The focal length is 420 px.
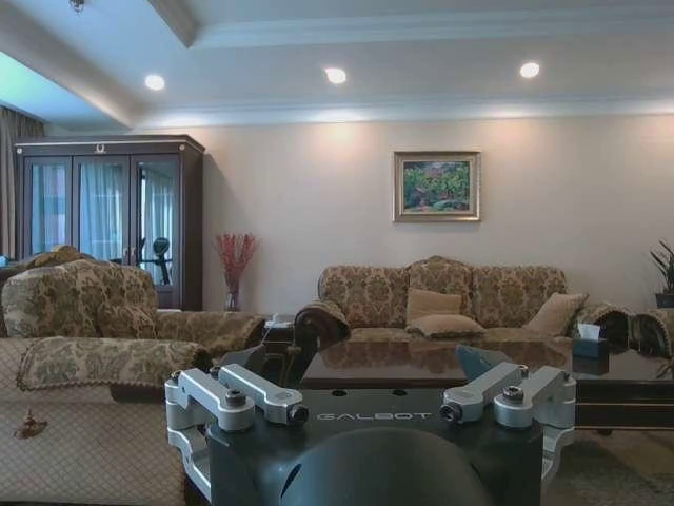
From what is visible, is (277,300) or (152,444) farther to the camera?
(277,300)

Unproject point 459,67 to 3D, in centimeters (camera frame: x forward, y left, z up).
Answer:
(328.6, -96.7, 152.3)

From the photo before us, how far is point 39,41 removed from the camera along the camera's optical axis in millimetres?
2784

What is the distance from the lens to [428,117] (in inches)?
151.28

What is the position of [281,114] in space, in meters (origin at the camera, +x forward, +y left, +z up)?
(3.924, 0.538, 1.370)

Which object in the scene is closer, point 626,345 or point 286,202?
point 626,345

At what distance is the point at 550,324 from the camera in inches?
119.77

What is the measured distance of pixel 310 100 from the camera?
389.8 centimetres

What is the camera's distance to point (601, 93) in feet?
12.273

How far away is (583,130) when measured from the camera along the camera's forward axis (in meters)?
3.749

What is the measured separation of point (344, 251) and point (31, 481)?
2.751 meters

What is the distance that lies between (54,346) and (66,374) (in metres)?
0.150

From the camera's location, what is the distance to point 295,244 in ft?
12.740

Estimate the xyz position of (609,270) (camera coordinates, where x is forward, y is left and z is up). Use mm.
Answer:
(3694, -2434, -103)

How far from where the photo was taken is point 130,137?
354.2 cm

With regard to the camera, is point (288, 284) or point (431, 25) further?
point (288, 284)

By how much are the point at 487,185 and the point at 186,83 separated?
9.217 ft

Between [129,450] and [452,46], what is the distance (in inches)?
121.91

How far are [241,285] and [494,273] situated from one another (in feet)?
7.433

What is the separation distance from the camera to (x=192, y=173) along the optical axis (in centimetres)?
369.7

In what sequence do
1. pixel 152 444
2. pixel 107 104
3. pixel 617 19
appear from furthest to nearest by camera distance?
pixel 107 104, pixel 617 19, pixel 152 444

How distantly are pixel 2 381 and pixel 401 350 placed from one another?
170.5 cm

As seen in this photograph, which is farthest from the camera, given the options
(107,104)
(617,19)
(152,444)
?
(107,104)
